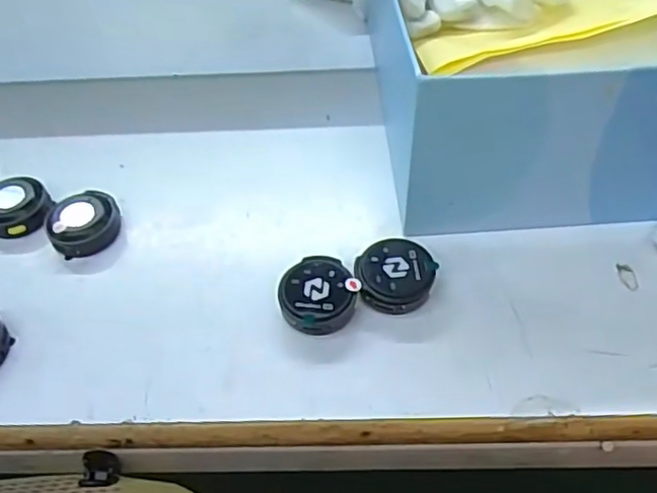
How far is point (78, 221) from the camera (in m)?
0.27
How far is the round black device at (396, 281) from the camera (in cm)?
24.6
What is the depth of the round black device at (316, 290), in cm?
24.1
